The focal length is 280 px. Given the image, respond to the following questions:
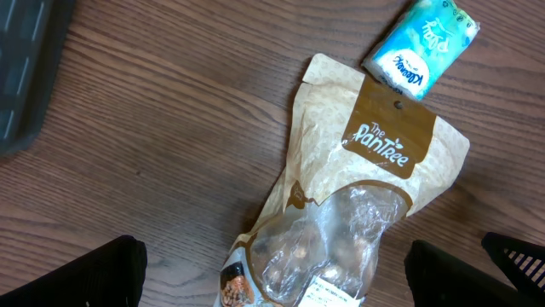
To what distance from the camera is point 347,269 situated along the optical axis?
21.7 centimetres

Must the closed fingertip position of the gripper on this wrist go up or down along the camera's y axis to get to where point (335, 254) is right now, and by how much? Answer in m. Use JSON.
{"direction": "down", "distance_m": 0.045}

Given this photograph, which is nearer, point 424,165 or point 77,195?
point 424,165

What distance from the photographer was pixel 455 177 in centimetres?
22.9

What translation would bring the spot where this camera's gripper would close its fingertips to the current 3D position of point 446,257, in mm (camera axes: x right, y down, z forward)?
(50, -5, -18)

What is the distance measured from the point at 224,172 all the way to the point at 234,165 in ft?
0.04

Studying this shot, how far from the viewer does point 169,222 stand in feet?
0.79

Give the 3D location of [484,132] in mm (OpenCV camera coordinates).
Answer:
(191, -19, 248)

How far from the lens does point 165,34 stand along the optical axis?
0.23 meters

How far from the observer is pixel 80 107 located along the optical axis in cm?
22.7

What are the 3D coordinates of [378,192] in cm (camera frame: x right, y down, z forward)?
(8.0, 2.9, 21.2)

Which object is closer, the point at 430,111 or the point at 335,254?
the point at 335,254

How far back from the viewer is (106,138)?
0.757ft

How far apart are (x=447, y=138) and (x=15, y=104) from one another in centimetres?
31.6

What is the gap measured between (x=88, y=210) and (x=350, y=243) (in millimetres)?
222

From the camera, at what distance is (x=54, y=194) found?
23.4 cm

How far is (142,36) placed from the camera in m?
0.22

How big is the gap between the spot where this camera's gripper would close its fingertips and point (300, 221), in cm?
12.3

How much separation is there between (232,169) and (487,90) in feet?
0.78

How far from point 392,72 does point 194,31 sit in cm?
16.1

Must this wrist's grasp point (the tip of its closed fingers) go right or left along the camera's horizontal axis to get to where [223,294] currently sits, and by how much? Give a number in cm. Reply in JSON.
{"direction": "left", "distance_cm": 3.6}

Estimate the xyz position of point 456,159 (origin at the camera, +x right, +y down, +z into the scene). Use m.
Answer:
(0.153, 0.004, 0.228)

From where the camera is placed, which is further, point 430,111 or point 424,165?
point 430,111

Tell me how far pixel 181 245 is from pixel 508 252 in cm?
28.3

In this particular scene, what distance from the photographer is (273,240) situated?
0.709 feet
